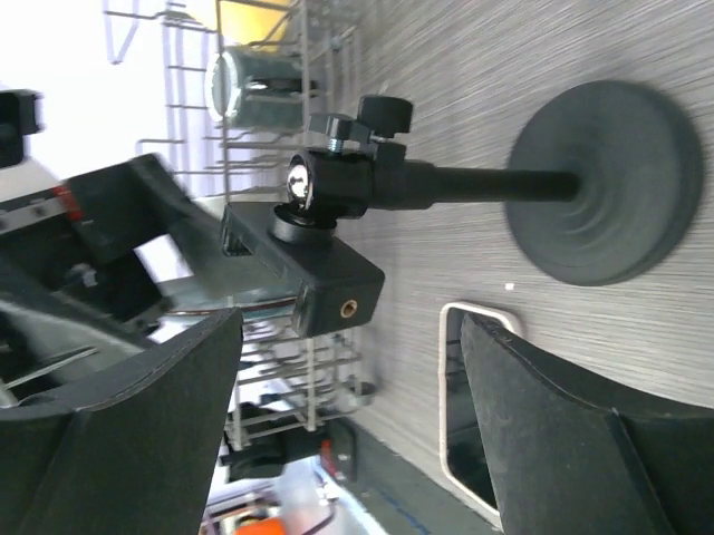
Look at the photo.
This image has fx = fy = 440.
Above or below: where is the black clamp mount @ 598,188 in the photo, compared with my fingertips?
In the photo, the black clamp mount @ 598,188 is above the fingertips.

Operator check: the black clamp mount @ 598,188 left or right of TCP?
Going by the photo, right.

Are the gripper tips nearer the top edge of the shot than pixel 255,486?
Yes.

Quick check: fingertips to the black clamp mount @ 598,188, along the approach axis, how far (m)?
That'd be 0.09 meters.

